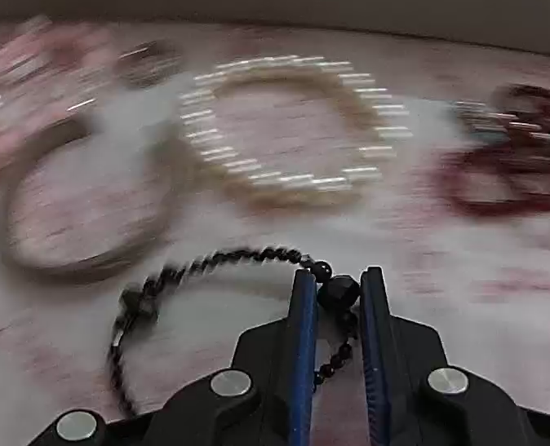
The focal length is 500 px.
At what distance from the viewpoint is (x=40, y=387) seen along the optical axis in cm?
12.6

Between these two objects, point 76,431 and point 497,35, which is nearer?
point 76,431

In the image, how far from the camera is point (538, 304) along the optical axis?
0.397 feet

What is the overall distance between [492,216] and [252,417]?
0.096m

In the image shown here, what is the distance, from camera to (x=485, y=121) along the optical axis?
6.12 inches

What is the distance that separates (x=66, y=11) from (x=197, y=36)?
0.073 m

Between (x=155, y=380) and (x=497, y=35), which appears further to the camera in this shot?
(x=497, y=35)

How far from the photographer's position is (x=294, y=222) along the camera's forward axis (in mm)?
145

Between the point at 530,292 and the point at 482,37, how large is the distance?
0.336 feet

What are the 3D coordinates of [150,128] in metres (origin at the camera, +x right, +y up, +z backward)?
(-0.044, 0.032, -0.172)

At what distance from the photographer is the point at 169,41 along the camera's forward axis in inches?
7.78

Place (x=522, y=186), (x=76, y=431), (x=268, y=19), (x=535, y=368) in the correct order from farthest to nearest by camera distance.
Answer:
(x=268, y=19) → (x=522, y=186) → (x=535, y=368) → (x=76, y=431)

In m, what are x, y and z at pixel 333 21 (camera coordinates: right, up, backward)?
(0.022, 0.078, -0.183)

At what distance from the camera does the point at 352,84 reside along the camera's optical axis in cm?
16.7

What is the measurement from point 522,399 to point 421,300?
1.49 inches

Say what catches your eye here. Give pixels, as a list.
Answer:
- black bead string [210, 275]

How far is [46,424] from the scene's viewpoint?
119 millimetres

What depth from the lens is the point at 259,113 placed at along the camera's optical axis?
0.170m
